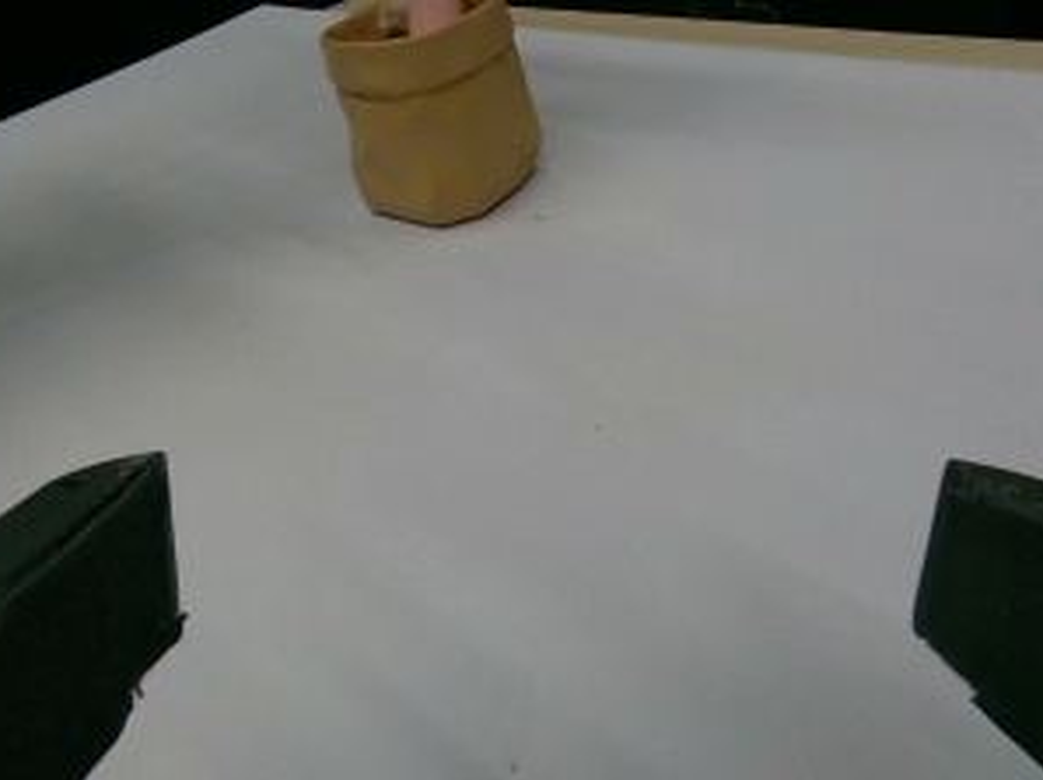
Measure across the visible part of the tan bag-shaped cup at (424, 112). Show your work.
Real size ≈ 7.4 cm
Edges: (350, 131), (526, 87)
Size in pixels = sqrt((526 - 350)^2 + (131 - 87)^2) = 181 px
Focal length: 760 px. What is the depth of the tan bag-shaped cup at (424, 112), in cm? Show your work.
Depth = focal length * real size / size in pixels = 760 * 7.4 / 181 = 31.1 cm
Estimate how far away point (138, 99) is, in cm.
52.1
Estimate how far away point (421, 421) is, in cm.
23.7
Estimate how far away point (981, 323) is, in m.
0.224
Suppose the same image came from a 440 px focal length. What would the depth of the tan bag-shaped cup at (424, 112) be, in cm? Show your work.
Depth = focal length * real size / size in pixels = 440 * 7.4 / 181 = 18.0 cm
